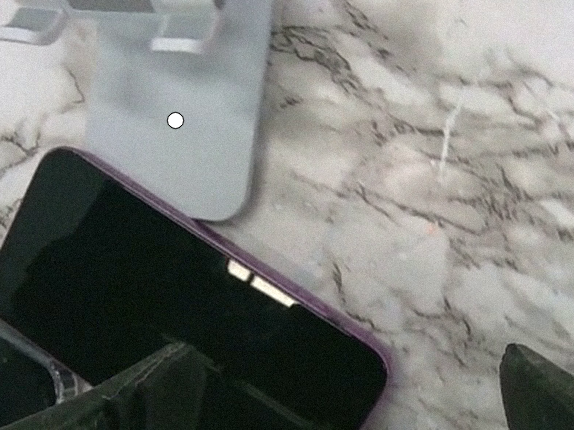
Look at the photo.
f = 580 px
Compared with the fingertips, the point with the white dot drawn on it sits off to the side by 2.4 in to the left.
